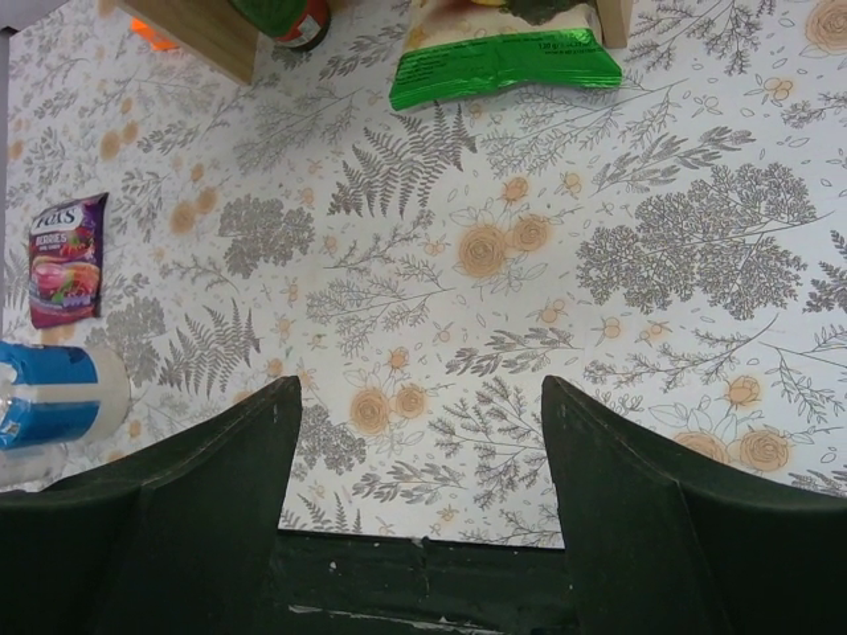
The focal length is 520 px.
Operator: Pulling the purple candy bag seen at (66, 234) toward the side edge of the photo it's farthest from: left or right?
Robot: Right.
Operator: Which way should a virtual pan shift the view, left or right, so that the purple candy bag seen at (66, 234) drifts toward the edge?
Robot: Right.
